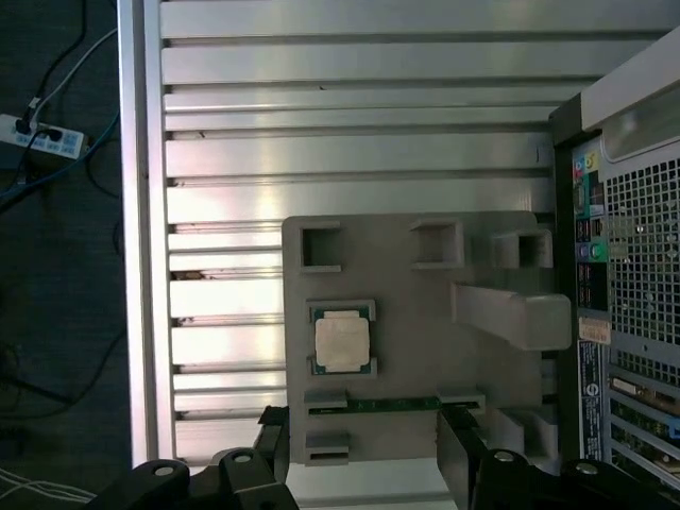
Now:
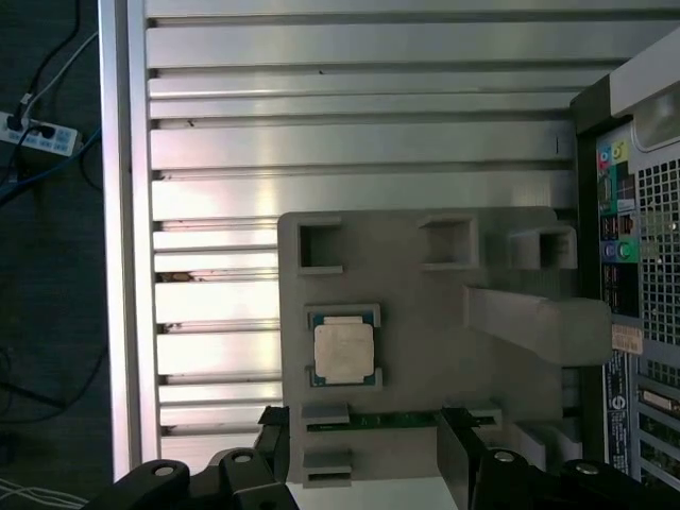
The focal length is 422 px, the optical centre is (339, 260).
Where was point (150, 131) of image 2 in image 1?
[165, 142]
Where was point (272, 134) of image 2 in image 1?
[277, 145]
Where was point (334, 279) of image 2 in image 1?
[333, 277]
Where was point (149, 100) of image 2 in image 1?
[164, 113]
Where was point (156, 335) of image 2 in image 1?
[171, 328]
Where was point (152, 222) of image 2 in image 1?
[167, 225]
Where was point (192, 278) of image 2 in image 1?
[204, 277]
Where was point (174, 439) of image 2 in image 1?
[187, 423]
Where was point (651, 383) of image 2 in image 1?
[620, 371]
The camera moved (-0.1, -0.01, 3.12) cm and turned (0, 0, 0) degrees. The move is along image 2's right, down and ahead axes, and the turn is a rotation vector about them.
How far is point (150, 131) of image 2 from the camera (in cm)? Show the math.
In image 1: (165, 142)
Lens distortion: small
With the camera's turn undone = (165, 142) rotated by (0, 0, 0) degrees = (165, 142)
Shift in x = 165 - 150 = 15 px
Pixels from centre = 165 - 339 = -174 px
Depth = (focal length * move right - pixels from centre * move ahead) / shift = (422 * (-0.1) - (-174) * 3.12) / 15 = (-42.2 - (-542.88)) / 15 = 500.68 / 15 = 33.4 cm
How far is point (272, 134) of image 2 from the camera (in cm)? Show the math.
In image 1: (277, 145)
Lens distortion: small
With the camera's turn undone = (277, 145) rotated by (0, 0, 0) degrees = (277, 145)
Shift in y = 145 - 134 = 11 px
Pixels from centre = 145 - 260 = -115 px
Depth = (focal length * move down - pixels from centre * move ahead) / shift = (422 * (-0.01) - (-115) * 3.12) / 11 = (-4.22 - (-358.8)) / 11 = 354.58 / 11 = 32.2 cm
